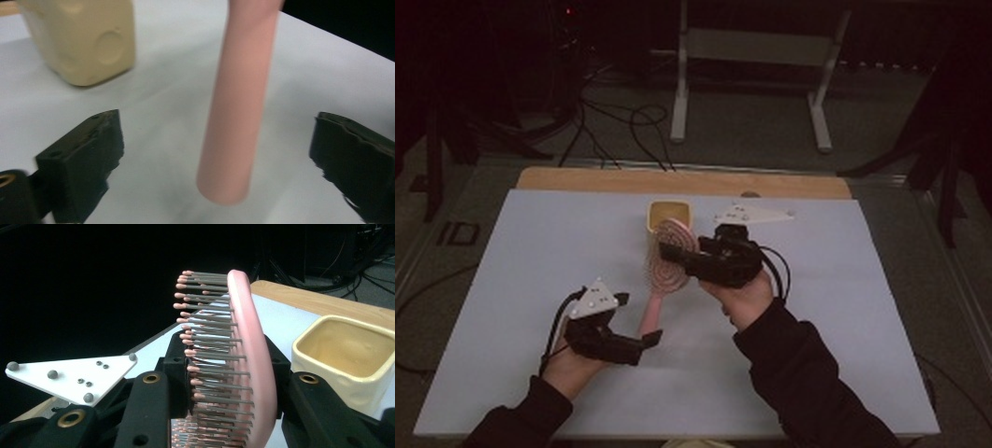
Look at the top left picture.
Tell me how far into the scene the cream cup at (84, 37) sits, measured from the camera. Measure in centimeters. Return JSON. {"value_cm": 17.1}
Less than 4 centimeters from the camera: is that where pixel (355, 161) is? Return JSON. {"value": false}
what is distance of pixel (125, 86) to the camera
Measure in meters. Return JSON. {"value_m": 0.224}
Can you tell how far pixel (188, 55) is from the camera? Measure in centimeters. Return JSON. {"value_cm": 28.6}
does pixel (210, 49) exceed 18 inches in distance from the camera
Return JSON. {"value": false}
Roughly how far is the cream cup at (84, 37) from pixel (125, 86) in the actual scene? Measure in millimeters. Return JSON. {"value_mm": 66}
